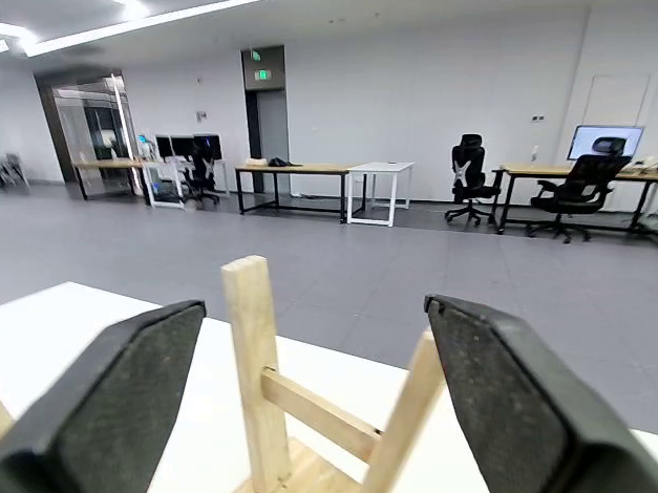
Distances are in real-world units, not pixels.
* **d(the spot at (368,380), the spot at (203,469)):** 227 mm
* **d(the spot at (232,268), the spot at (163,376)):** 126 mm
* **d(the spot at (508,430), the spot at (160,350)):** 77 mm
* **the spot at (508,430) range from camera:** 61 mm
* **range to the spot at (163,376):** 74 mm
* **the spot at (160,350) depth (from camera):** 73 mm
